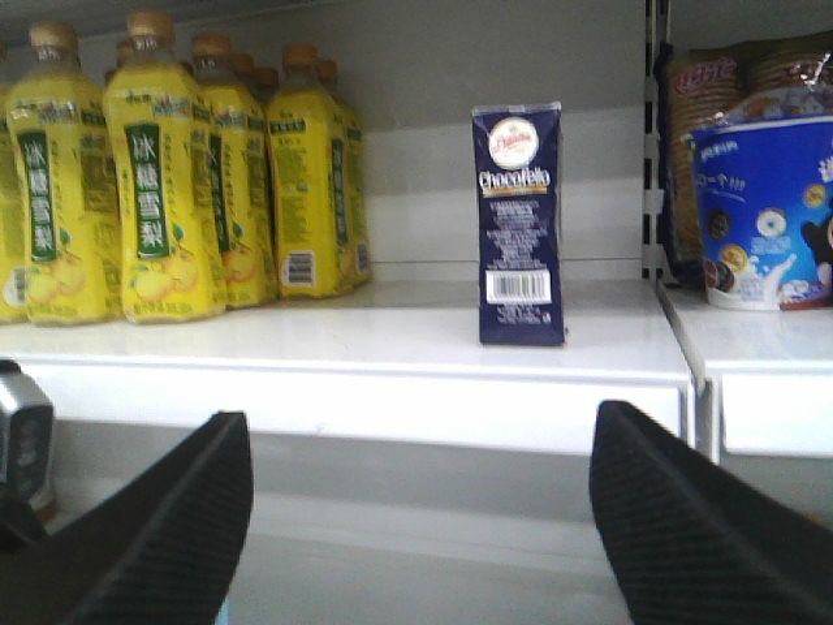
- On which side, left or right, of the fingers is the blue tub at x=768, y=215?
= right
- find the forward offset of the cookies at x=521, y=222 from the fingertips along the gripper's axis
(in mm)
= 198
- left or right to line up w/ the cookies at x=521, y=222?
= right
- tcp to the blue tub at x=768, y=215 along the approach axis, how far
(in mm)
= 245
